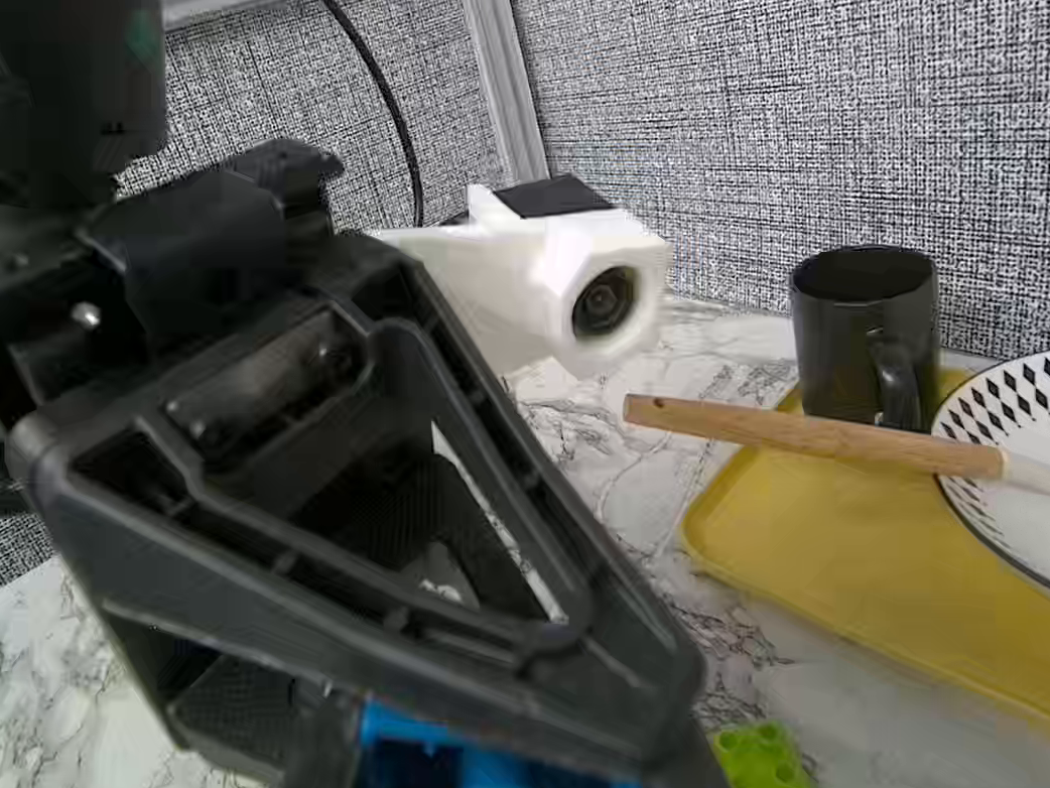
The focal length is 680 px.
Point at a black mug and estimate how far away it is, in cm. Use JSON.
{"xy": [878, 321], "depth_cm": 39.3}
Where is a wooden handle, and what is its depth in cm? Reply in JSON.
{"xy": [810, 435], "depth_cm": 32.7}
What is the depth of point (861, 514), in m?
0.387
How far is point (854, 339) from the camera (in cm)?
40.1
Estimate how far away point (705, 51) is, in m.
0.641
